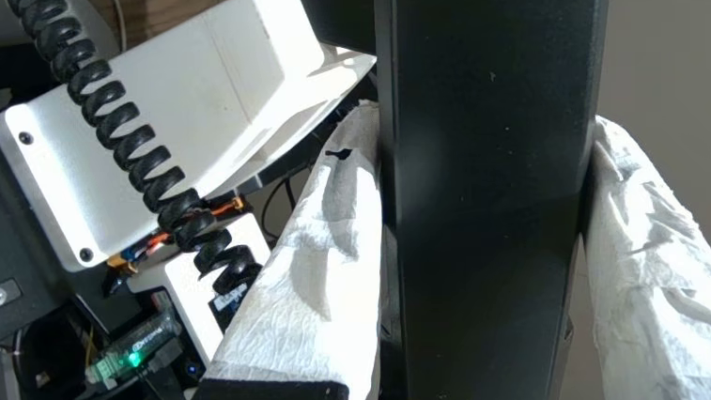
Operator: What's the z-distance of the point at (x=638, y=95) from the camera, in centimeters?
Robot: Roughly 96.5 centimeters.
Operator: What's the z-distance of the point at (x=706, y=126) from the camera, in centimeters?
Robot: Roughly 92.9 centimeters.
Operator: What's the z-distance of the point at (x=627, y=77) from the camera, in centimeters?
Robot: Roughly 96.5 centimeters.
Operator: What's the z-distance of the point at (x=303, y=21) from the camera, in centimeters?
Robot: Roughly 37.2 centimeters.
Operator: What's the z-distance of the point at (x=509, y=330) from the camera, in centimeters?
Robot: Roughly 13.9 centimeters.
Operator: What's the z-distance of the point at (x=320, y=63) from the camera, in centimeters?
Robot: Roughly 38.2 centimeters.
